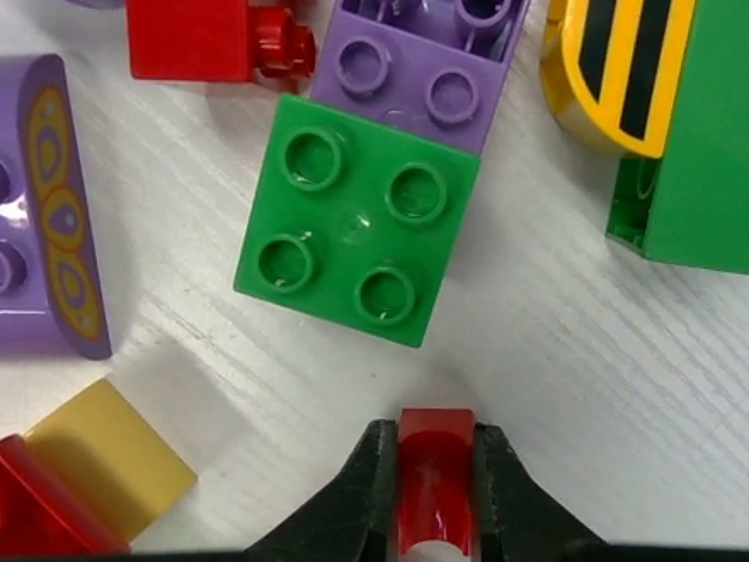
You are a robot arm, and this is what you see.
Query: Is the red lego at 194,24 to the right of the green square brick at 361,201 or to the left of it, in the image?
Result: left
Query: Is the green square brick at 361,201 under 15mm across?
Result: no
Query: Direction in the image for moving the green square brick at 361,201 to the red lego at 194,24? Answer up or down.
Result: up
